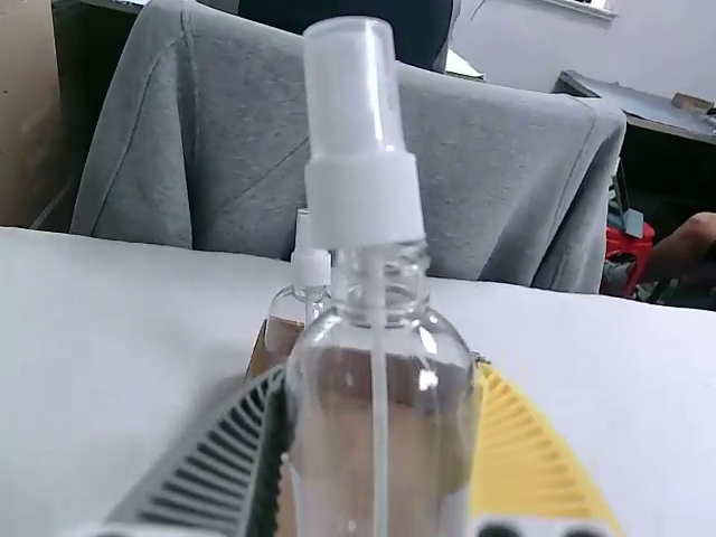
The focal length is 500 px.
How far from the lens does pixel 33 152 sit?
1.132 m

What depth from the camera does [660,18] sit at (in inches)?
82.17

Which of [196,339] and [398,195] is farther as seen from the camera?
[196,339]

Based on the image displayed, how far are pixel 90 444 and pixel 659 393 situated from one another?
1.445 feet

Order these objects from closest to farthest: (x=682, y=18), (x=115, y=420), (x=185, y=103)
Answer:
(x=115, y=420)
(x=185, y=103)
(x=682, y=18)

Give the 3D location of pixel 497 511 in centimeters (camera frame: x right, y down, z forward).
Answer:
(2.2, 3.8, 8.0)

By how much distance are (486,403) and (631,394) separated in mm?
393

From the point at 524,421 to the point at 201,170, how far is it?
42.8 cm

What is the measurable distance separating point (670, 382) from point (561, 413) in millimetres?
132

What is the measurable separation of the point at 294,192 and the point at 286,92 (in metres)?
0.089

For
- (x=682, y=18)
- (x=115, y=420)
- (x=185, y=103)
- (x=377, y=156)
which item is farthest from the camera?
(x=682, y=18)

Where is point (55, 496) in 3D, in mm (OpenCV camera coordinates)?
(-161, 118, 268)

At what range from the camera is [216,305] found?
1.401ft

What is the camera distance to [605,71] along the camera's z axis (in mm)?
2201

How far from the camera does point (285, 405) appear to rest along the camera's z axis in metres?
0.109

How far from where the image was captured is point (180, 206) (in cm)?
47.3

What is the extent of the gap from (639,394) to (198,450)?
0.440m

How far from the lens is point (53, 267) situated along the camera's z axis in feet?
1.405

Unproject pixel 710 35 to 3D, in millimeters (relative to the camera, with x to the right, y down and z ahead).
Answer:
(1488, -1005, 2117)

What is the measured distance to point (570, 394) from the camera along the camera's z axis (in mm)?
418

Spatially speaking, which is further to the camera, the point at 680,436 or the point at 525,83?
the point at 525,83

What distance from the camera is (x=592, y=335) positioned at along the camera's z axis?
1.613 ft
